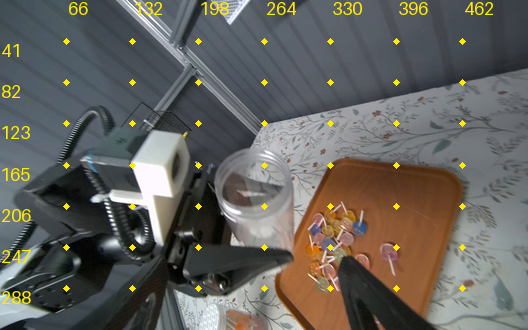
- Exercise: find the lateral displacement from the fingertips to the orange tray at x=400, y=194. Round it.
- 0.24 meters right
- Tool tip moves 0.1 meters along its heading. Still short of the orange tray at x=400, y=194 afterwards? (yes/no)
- yes
